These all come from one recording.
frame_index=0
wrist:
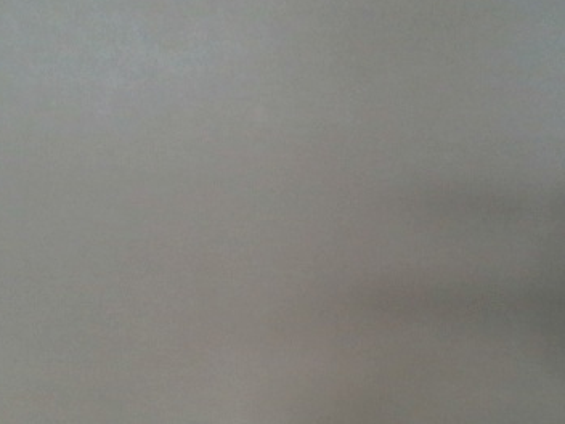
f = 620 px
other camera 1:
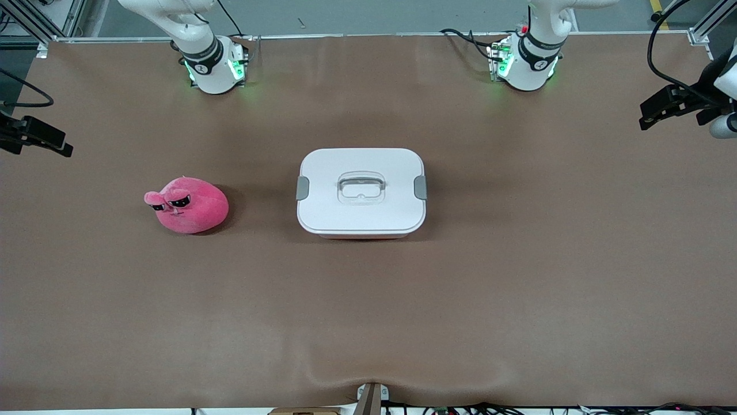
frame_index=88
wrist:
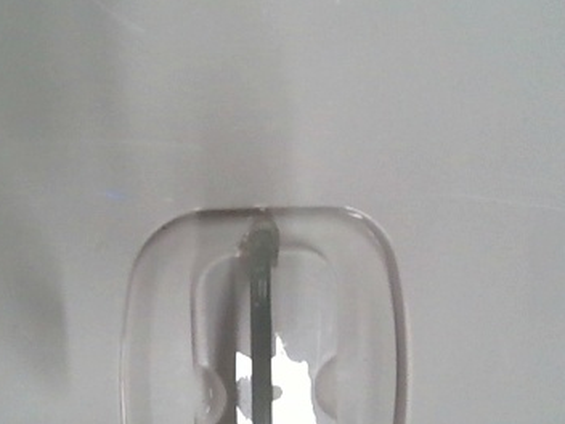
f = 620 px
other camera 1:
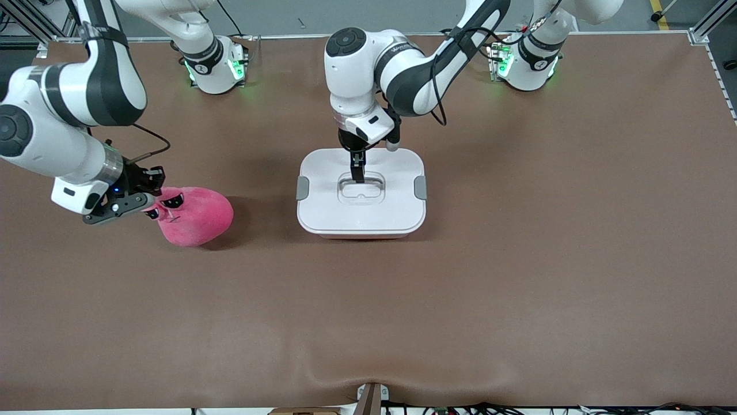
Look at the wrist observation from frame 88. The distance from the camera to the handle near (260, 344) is 0.204 m.
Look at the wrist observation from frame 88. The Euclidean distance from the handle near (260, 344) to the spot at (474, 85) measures 0.112 m.
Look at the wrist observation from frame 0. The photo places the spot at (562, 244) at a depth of 0.622 m.
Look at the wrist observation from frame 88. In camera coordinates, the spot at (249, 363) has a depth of 0.204 m.
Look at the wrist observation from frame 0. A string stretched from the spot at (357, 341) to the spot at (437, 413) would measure 0.119 m.
